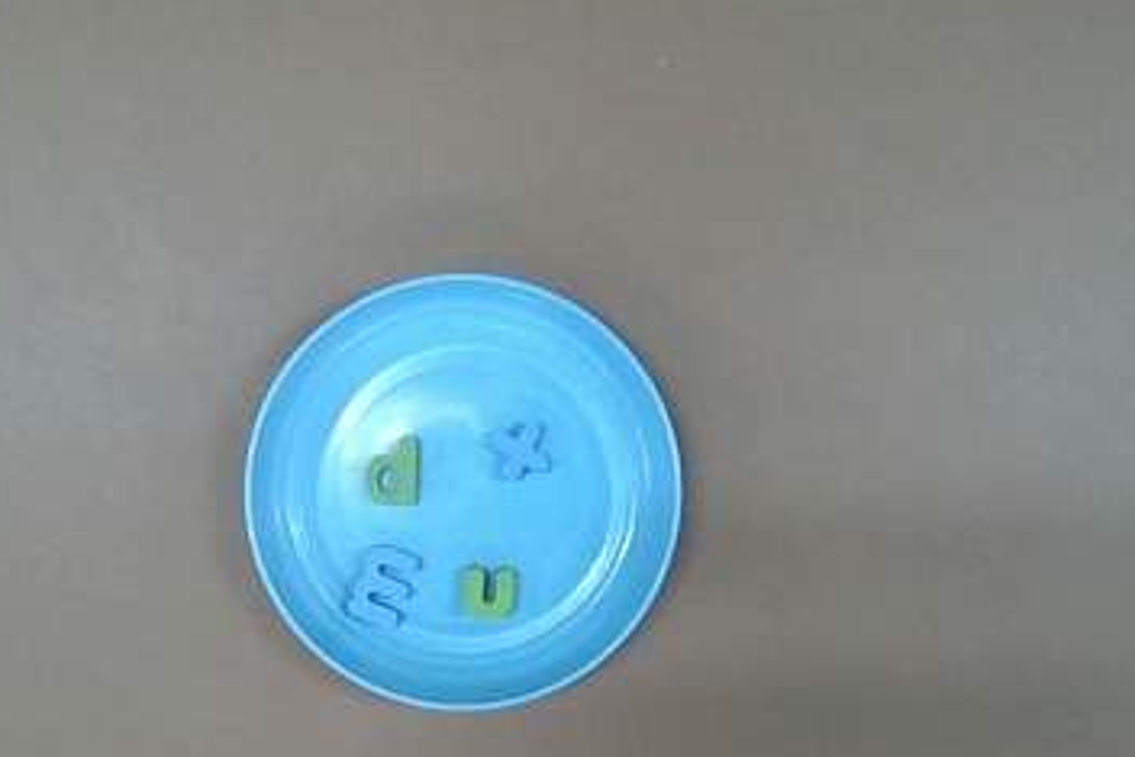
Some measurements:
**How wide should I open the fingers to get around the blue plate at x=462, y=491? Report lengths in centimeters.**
Around 19.9cm.

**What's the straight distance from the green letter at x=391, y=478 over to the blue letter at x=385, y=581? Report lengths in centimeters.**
Around 4.9cm.

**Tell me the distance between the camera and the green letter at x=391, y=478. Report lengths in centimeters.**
Around 58.8cm.

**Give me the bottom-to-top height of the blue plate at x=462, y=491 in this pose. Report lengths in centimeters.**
Around 2.1cm.

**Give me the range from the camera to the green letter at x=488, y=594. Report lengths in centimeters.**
Around 59.6cm.

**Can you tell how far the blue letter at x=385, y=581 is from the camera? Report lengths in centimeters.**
Around 59.3cm.

